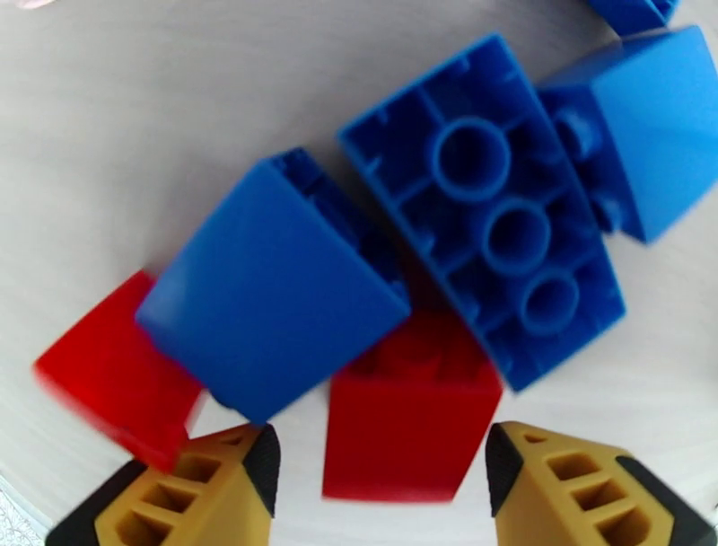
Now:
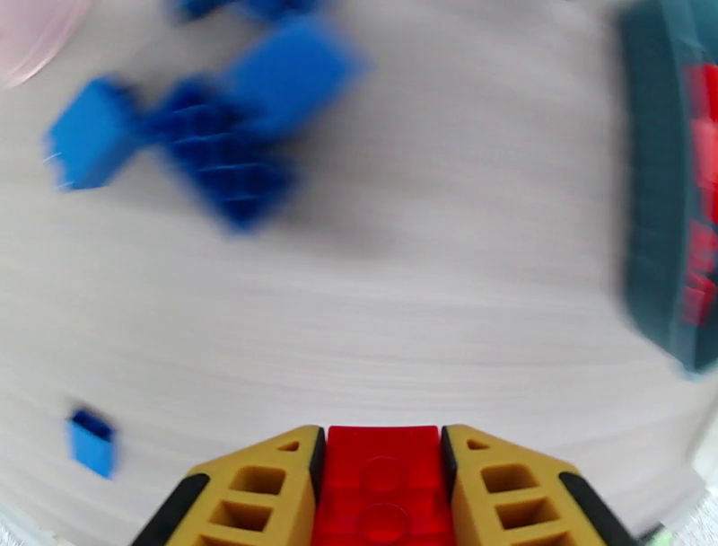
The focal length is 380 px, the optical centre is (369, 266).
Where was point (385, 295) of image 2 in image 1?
[615, 402]
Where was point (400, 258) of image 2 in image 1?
[644, 364]
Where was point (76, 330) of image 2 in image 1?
hidden
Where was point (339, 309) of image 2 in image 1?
[567, 419]
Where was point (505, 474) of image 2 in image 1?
on the gripper
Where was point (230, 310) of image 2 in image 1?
hidden
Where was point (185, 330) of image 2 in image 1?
hidden
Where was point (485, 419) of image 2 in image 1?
hidden
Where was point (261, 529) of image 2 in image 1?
on the gripper
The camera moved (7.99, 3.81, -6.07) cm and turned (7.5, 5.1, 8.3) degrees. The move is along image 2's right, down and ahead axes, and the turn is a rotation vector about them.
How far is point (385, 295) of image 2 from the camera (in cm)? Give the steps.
In image 1: (615, 402)
Lens distortion: too large to triangulate
Estimated depth ≈ 17.0 cm
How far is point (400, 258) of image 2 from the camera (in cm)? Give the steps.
In image 1: (644, 364)
Lens distortion: too large to triangulate
Estimated depth ≈ 16.7 cm
